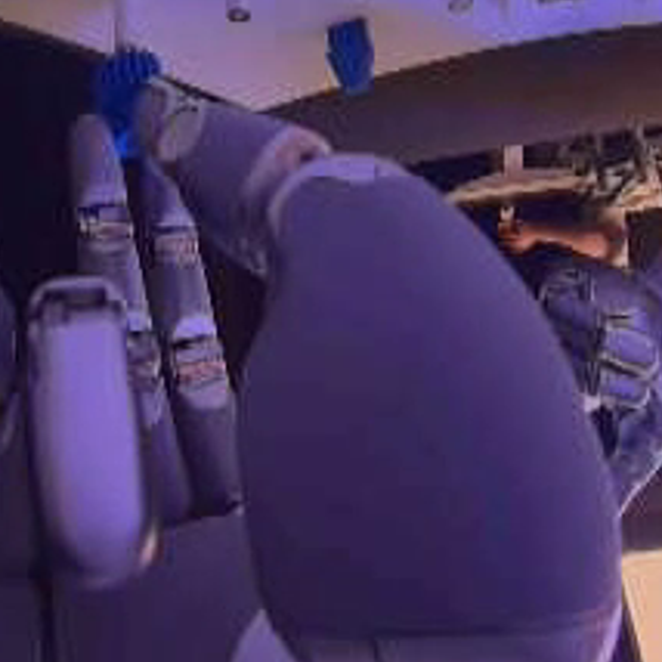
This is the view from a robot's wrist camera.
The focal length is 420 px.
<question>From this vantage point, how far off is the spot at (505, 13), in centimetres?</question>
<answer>16 cm.</answer>
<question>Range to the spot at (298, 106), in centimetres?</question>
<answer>28 cm.</answer>
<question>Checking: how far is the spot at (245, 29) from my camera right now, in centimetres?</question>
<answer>15 cm.</answer>
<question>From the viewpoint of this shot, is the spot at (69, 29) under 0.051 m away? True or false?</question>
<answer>False.</answer>
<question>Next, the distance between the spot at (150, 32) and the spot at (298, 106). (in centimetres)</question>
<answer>15 cm.</answer>
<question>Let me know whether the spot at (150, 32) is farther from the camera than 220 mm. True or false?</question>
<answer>False.</answer>
